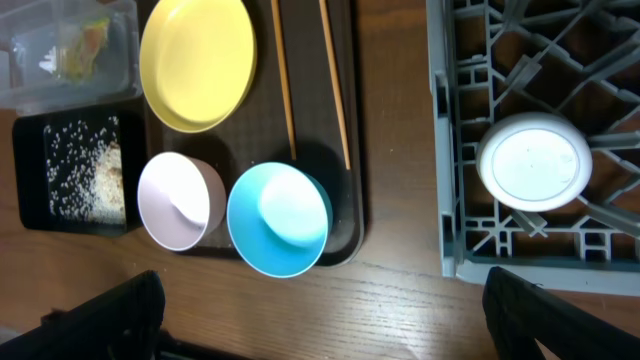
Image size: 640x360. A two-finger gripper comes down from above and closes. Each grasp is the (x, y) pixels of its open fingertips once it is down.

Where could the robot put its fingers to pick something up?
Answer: [[265, 156], [284, 209]]

